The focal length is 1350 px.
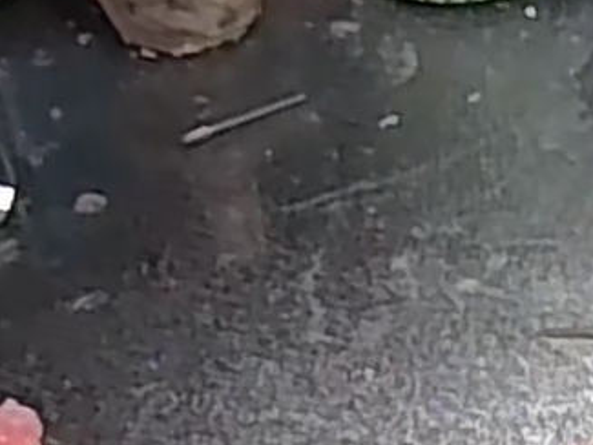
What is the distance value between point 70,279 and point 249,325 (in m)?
0.064

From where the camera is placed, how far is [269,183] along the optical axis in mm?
450

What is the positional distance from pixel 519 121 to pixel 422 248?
7.6 centimetres

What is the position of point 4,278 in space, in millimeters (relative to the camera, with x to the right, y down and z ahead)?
(-88, 17, 432)

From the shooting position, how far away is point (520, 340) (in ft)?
1.226

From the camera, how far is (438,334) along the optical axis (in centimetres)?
38.1

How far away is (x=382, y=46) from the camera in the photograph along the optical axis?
519 mm

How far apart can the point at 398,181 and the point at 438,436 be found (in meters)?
0.116

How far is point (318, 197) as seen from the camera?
441 mm

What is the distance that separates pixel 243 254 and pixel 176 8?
14.0cm

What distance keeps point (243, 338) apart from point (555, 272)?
9.3cm

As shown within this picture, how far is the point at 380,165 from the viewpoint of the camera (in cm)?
45.3

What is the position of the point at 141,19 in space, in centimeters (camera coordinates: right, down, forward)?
(-5.7, -7.6, 52.1)

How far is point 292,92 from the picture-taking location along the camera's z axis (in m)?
0.502

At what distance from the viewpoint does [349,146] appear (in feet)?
1.530

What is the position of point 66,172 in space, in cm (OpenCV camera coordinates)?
(-7.7, -1.7, 47.3)

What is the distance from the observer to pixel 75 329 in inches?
15.96
